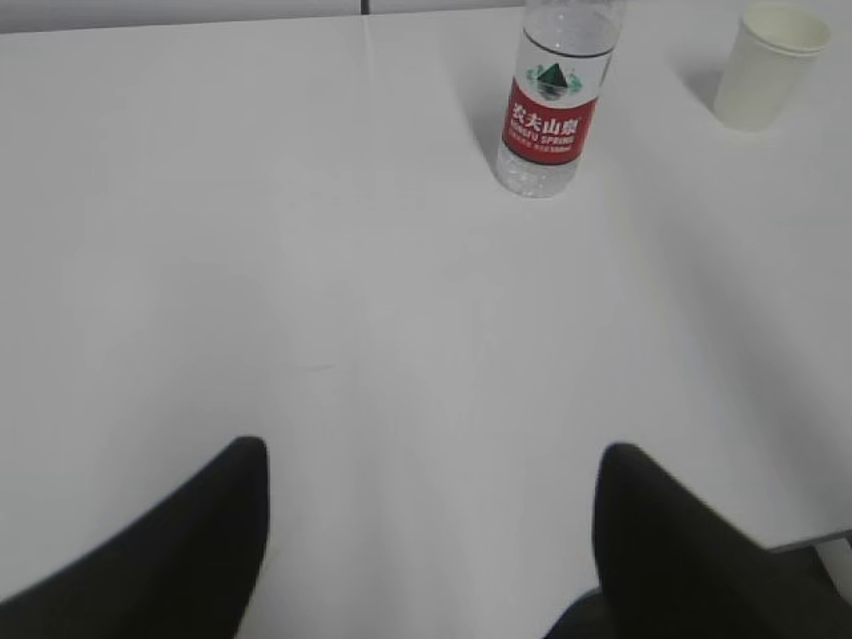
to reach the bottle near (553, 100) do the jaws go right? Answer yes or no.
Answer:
yes
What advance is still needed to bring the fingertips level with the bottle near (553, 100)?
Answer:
approximately 32.6 centimetres
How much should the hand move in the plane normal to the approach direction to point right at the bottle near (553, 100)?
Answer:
7.5 centimetres to the right / 4.0 centimetres up
